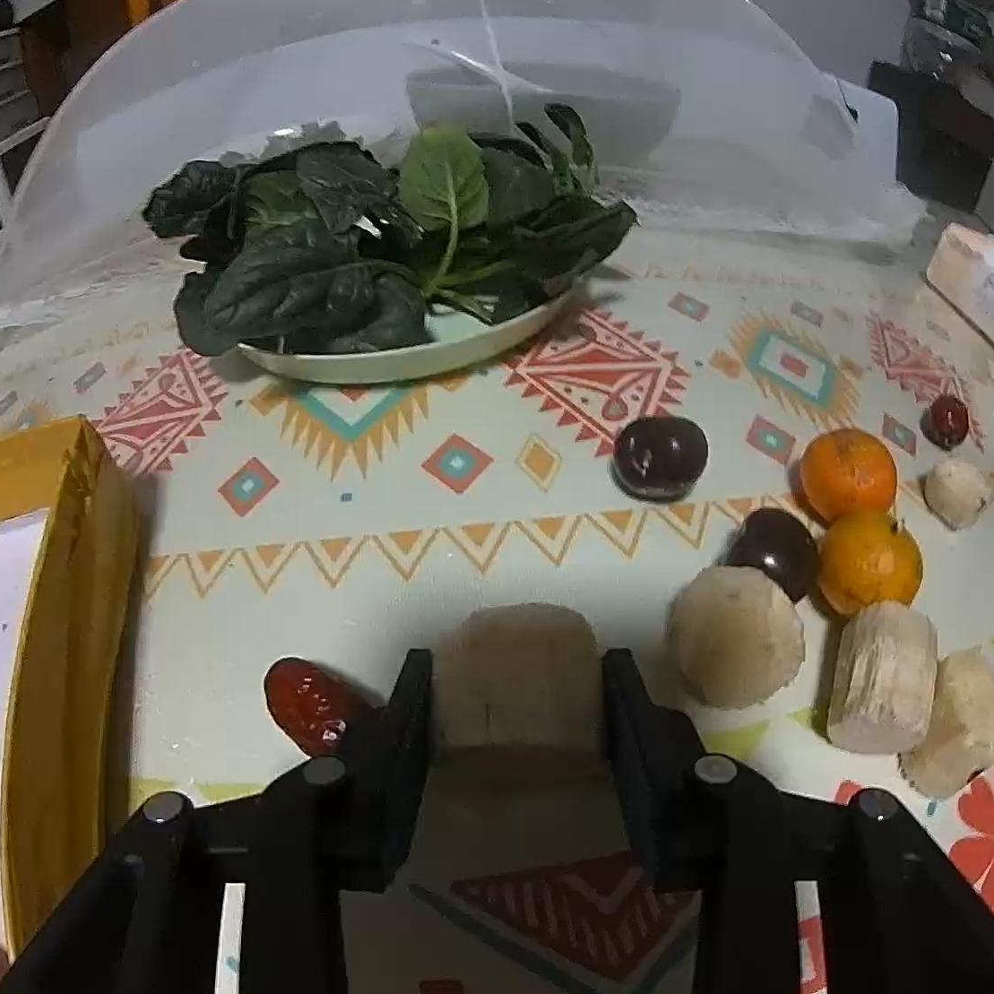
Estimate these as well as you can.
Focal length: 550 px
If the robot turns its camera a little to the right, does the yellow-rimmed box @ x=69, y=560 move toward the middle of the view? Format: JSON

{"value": "no"}

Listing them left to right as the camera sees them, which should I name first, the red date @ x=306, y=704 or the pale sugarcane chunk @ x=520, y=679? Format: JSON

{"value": "the red date"}

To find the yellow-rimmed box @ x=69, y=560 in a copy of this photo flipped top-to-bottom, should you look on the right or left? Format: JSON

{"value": "left"}

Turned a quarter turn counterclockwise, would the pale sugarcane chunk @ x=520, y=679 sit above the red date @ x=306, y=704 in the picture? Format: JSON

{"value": "yes"}

